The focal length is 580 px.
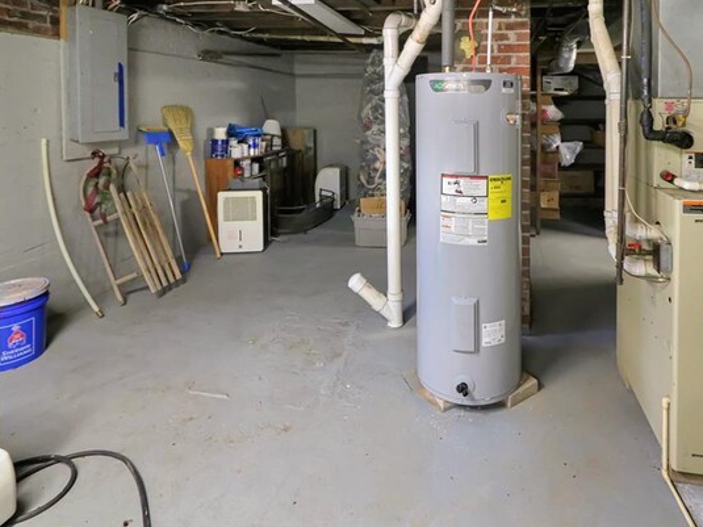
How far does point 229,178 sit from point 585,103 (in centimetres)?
555

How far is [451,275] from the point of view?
252cm

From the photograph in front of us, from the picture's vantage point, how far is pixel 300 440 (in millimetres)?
2458

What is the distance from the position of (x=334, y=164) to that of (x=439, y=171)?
6.43 m

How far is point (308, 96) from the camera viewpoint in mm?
8793

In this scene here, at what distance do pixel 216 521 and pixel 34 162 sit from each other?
282cm

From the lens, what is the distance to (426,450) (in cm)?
236

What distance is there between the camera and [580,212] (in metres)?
7.92

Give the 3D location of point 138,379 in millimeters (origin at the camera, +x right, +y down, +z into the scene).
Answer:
(-1120, 610, 3087)

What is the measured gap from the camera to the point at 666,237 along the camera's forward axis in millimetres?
2058

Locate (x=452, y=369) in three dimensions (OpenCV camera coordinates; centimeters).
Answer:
(46, 48, 260)

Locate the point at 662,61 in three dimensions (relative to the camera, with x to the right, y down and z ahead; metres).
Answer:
(1.25, -0.81, 2.26)

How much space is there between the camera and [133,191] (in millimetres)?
4815

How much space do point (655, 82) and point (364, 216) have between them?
3969 mm

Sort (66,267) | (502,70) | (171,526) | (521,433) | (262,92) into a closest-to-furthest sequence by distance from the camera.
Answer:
(171,526) < (521,433) < (502,70) < (66,267) < (262,92)

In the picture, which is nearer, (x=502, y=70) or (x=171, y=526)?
(x=171, y=526)

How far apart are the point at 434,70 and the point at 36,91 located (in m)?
5.63

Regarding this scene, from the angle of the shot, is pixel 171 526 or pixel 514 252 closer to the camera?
pixel 171 526

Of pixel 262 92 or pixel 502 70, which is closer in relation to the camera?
pixel 502 70

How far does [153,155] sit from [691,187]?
171 inches

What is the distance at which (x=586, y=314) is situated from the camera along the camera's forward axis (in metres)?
3.92

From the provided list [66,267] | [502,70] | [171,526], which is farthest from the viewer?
[66,267]

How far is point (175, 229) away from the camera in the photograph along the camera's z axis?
5.46m
